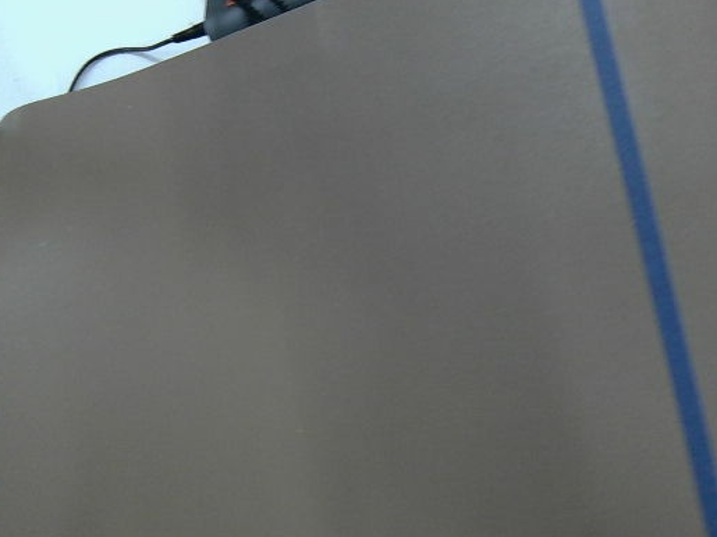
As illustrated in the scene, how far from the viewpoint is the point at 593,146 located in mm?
336

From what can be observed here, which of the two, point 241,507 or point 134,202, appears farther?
point 134,202

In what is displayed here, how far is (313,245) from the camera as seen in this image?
1.150ft

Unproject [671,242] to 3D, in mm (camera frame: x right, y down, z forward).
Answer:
(160, -13, 327)

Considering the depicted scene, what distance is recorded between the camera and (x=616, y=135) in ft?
1.099

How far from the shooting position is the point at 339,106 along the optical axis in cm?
35.6

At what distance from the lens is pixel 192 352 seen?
35.2cm

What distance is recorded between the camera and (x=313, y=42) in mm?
362

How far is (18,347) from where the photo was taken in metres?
0.364

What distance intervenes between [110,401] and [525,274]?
23.6cm

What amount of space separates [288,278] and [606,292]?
16.7 centimetres

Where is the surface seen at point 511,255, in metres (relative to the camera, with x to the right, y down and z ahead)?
(0.080, -0.007, 0.337)

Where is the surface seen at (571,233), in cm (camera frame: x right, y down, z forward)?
(11.1, -1.8, 33.4)

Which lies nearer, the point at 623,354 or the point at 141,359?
the point at 623,354

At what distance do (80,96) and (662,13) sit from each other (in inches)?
12.80

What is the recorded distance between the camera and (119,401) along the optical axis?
353 millimetres

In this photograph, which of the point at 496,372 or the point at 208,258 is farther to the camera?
the point at 208,258

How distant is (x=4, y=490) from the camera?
355mm

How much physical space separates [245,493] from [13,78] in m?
0.353

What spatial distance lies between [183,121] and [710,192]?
0.937 ft

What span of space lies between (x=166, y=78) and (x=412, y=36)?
142 mm
